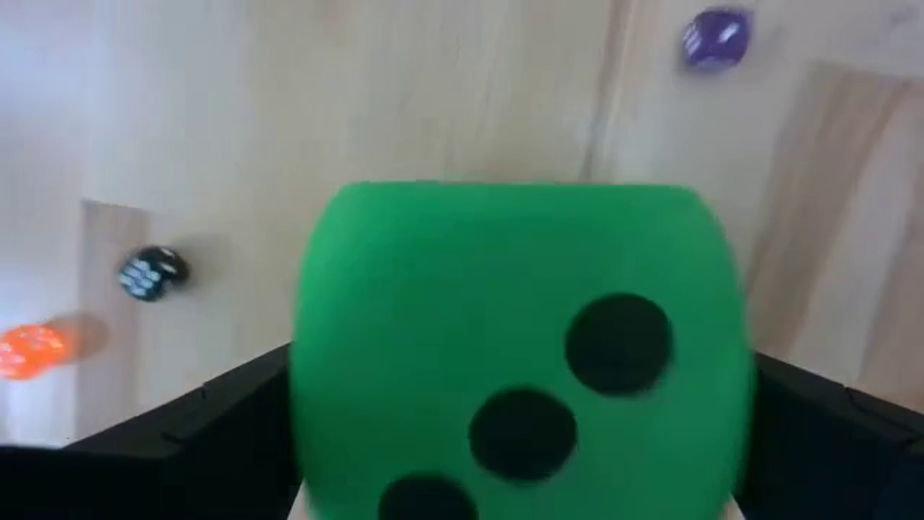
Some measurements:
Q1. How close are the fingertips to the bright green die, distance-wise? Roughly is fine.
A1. 0.04 m.

